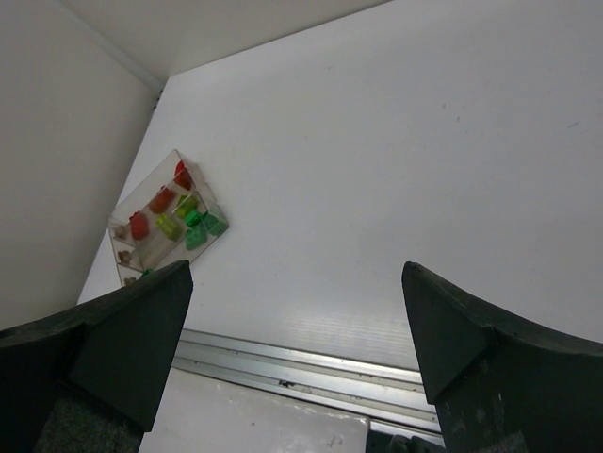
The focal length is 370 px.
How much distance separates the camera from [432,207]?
528 millimetres

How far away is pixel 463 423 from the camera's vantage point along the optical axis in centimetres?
9.1

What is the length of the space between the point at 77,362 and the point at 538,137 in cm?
56.7

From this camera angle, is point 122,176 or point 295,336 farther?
point 122,176

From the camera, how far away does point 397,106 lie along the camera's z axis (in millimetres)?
635

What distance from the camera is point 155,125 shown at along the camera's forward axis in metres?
1.021

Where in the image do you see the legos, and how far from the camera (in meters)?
(167, 226), 0.801 meters

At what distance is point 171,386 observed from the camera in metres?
0.622

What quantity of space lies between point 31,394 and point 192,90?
1.048 m

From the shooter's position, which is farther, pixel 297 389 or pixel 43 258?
pixel 43 258

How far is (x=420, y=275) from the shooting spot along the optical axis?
127mm

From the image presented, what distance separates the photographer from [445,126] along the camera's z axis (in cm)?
57.1

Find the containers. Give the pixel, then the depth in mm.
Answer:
(140, 187), 844 mm

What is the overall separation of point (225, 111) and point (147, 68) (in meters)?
0.396

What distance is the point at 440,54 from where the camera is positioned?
24.98 inches

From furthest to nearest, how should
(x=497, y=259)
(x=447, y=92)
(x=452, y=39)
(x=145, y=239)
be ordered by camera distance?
(x=145, y=239) > (x=452, y=39) > (x=447, y=92) > (x=497, y=259)

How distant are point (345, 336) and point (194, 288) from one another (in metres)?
0.325

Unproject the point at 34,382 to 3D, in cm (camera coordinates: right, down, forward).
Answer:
(-5.0, 2.9, 6.6)

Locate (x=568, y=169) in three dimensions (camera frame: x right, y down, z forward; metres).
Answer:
(0.325, -0.068, 0.460)
